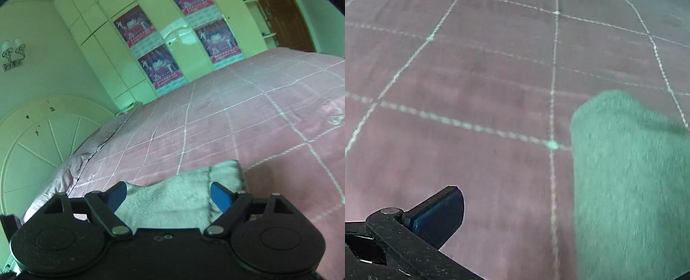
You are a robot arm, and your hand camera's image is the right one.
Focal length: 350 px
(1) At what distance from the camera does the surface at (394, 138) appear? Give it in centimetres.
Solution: Approximately 25.4 centimetres.
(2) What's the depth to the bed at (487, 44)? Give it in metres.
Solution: Approximately 0.405 metres.
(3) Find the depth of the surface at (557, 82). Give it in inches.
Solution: Approximately 14.6 inches.
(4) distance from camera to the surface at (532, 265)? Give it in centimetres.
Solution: Approximately 19.6 centimetres.
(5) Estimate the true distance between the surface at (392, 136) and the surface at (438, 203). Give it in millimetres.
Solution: Approximately 151 millimetres.
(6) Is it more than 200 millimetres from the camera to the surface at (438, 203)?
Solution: No.
